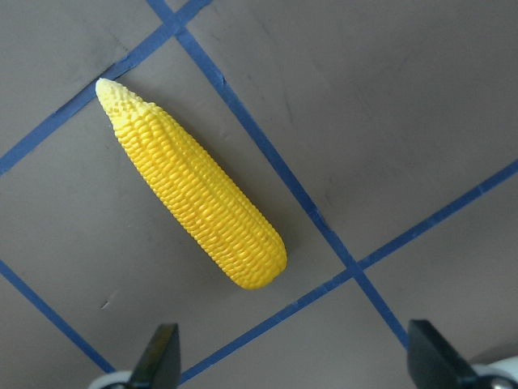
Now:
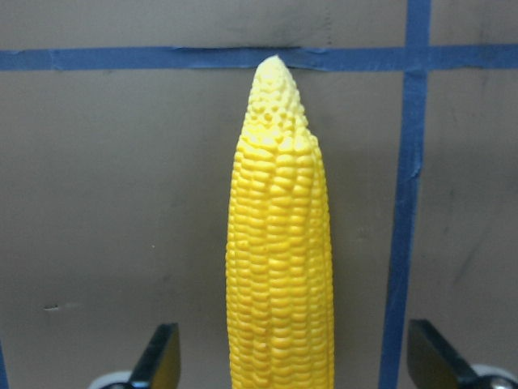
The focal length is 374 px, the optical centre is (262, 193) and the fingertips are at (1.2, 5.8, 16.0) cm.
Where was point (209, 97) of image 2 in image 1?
[91, 124]
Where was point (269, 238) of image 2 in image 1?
[160, 166]
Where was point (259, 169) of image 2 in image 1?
[130, 138]
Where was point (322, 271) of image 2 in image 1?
[203, 165]
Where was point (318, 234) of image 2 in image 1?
[186, 148]
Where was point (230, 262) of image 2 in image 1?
[158, 195]
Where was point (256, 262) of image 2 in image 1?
[164, 183]
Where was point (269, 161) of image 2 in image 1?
[131, 130]
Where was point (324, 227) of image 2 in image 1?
[188, 143]
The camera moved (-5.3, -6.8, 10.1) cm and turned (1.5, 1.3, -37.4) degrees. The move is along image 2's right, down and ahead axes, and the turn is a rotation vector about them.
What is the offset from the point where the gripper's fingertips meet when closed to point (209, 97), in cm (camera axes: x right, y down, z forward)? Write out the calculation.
Same point in image 1: (91, 124)
Lens distortion: small
With the camera's turn undone = (91, 124) rotated by (-1.5, -1.3, 37.4) degrees = (157, 41)
Parallax in y = 41 − 97 = -56 px
Pixels from centre = 41 − 193 = -152 px
Depth = (focal length × move down − pixels from centre × move ahead) ÷ parallax = (374 × (-6.8) − (-152) × 10.1) ÷ (-56) = (-2543.2 − (-1535.2)) ÷ (-56) = -1008 ÷ (-56) = 18.0 cm
Right of the camera = (x − centre x) × depth ÷ focal length = (209 − 262) × 18.0 ÷ 374 = -2.6 cm
Down from the camera = (y − centre y) × depth ÷ focal length = (97 − 193) × 18.0 ÷ 374 = -4.6 cm
Offset = (right, down, depth) − fingertips = (-2.6, -4.6, 18.0) − (1.2, 5.8, 16.0) = (-3.8, -10.4, 2.0) cm
If I closed now, would that point be between the fingertips? no
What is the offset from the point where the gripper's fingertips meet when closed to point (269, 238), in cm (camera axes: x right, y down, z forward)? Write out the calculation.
Same point in image 1: (160, 166)
Lens distortion: small
With the camera's turn undone = (160, 166) rotated by (-1.5, -1.3, 37.4) degrees = (186, 116)
Parallax in y = 116 − 238 = -122 px
Pixels from centre = 116 − 193 = -77 px
Depth = (focal length × move down − pixels from centre × move ahead) ÷ parallax = (374 × (-6.8) − (-77) × 10.1) ÷ (-122) = (-2543.2 − (-777.7)) ÷ (-122) = -1765.5 ÷ (-122) = 14.5 cm
Right of the camera = (x − centre x) × depth ÷ focal length = (269 − 262) × 14.5 ÷ 374 = 0.3 cm
Down from the camera = (y − centre y) × depth ÷ focal length = (238 − 193) × 14.5 ÷ 374 = 1.7 cm
Offset = (right, down, depth) − fingertips = (0.3, 1.7, 14.5) − (1.2, 5.8, 16.0) = (-0.9, -4.1, -1.5) cm
If I closed now, would that point be between the fingertips? no
